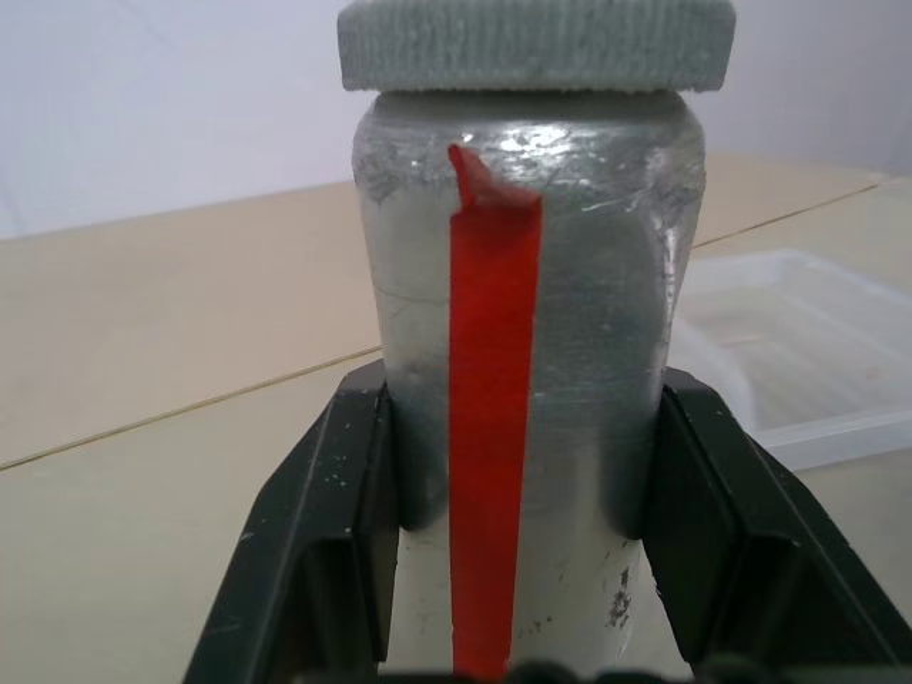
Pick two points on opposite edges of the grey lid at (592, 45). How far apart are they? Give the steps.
Physical size ≈ 4.3 cm
Endpoints: (339, 45), (730, 45)
Size in the image = 730 - 339 = 391 px
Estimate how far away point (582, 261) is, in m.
0.061
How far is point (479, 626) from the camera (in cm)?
8.2
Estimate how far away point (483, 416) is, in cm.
6.6
